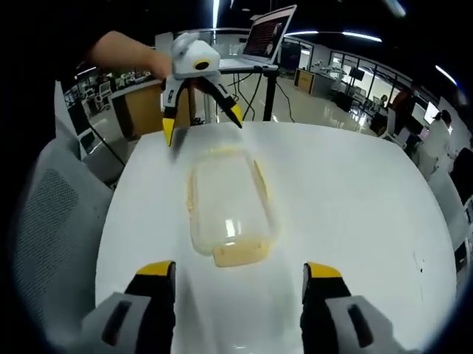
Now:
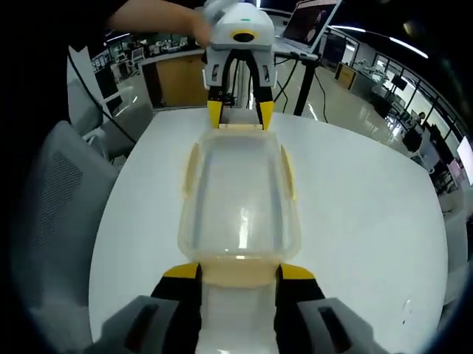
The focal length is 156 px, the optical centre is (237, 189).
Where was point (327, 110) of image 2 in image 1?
[293, 114]
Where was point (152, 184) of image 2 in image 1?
[149, 197]
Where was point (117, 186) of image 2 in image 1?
[113, 206]
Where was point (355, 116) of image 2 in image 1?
[320, 116]
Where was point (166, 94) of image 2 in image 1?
[136, 125]
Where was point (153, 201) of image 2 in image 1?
[153, 212]
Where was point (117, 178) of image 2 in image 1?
[112, 198]
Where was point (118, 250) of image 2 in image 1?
[124, 265]
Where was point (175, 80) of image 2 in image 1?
[144, 110]
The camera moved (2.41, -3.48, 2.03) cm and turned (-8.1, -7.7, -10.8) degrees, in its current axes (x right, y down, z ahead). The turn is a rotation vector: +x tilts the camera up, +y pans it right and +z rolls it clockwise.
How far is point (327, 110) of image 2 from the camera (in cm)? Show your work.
Match in image 1: (293, 114)
Lens distortion: too large to triangulate
Depth by eye: about 186.6 cm
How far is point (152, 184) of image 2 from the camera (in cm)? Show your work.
Match in image 1: (149, 197)
Lens distortion: too large to triangulate
Depth by eye: about 21.6 cm
